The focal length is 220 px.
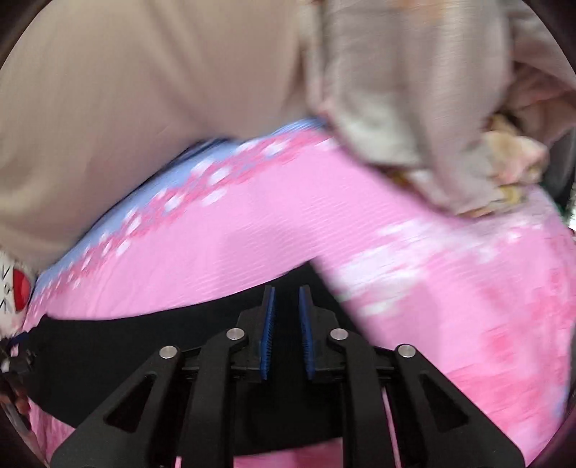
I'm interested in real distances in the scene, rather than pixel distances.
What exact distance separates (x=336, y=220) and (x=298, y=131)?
0.227 metres

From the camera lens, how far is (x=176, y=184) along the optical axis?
0.416 meters

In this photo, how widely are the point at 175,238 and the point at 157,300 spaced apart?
0.350ft

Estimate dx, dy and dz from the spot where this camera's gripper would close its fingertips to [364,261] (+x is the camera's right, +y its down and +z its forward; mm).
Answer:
(70, -12, 66)

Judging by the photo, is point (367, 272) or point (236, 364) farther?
point (367, 272)

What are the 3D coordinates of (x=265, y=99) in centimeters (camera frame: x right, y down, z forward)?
(-3.5, -22.2, 31.5)

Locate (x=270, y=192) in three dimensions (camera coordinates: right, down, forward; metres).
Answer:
(-0.024, -0.060, 0.308)

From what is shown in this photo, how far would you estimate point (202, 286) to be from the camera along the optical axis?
0.230 metres

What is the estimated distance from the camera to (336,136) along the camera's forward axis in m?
0.358

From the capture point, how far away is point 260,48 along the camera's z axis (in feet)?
0.790

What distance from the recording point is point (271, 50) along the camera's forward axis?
0.809 ft

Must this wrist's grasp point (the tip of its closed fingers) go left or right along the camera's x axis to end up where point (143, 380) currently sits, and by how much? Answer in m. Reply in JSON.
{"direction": "left", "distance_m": 0.048}

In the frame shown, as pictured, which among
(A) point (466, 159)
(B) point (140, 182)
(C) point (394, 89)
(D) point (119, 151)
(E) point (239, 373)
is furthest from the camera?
(B) point (140, 182)

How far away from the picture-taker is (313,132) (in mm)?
380

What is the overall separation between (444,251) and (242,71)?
35.8 centimetres

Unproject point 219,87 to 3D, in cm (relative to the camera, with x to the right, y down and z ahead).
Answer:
(-10.8, -23.3, 28.5)

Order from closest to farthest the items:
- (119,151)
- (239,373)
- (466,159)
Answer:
(239,373), (466,159), (119,151)

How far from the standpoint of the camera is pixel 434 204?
0.694 ft

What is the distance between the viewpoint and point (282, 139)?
0.385 m

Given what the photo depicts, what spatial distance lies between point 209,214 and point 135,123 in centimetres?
22.1

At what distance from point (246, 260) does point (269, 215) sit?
68 millimetres

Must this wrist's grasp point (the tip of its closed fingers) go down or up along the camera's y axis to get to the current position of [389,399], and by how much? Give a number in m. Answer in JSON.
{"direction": "down", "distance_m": 0.021}

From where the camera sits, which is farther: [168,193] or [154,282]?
[168,193]

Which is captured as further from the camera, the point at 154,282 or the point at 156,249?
the point at 156,249

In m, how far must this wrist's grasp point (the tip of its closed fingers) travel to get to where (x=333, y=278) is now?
0.075

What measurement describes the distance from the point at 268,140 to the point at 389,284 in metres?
0.327

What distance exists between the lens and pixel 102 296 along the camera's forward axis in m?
0.276
